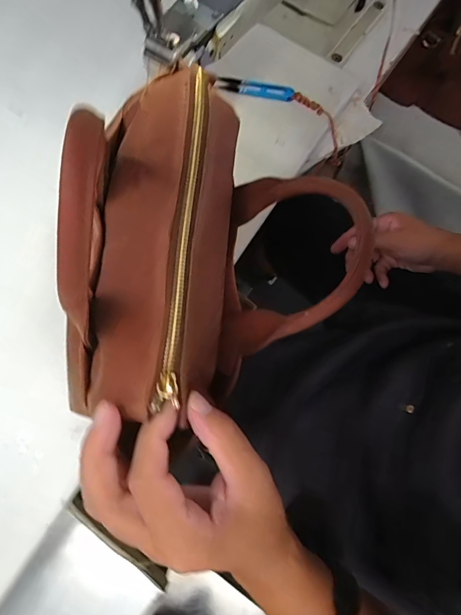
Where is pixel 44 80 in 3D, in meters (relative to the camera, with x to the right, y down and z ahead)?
(-0.215, -0.261, 0.452)

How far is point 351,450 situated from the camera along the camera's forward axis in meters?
0.48

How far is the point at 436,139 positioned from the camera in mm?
799

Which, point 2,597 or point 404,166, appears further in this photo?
point 404,166

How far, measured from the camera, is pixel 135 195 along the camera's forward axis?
0.882 feet

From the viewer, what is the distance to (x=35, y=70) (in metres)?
0.46

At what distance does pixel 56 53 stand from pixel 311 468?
56.9 cm

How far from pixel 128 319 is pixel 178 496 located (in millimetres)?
107

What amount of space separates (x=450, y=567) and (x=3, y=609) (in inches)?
17.36

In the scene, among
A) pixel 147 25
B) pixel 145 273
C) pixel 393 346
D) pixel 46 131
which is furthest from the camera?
pixel 393 346

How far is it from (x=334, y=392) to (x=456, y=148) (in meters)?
0.62

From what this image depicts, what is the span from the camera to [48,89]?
1.482ft

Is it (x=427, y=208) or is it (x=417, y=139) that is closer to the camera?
(x=417, y=139)

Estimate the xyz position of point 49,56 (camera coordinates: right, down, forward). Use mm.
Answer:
(-207, -285, 447)

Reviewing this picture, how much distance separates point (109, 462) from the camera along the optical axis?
0.20 meters

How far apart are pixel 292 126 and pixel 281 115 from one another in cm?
2.0

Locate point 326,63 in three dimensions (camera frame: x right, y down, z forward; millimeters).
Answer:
(125, -319, 518)

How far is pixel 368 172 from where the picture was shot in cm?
87.6

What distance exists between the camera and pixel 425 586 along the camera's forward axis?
402 millimetres

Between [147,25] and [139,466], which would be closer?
[139,466]

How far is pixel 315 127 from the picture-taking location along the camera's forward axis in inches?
19.66

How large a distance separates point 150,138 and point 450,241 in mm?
404

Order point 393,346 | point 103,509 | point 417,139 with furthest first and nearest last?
1. point 417,139
2. point 393,346
3. point 103,509
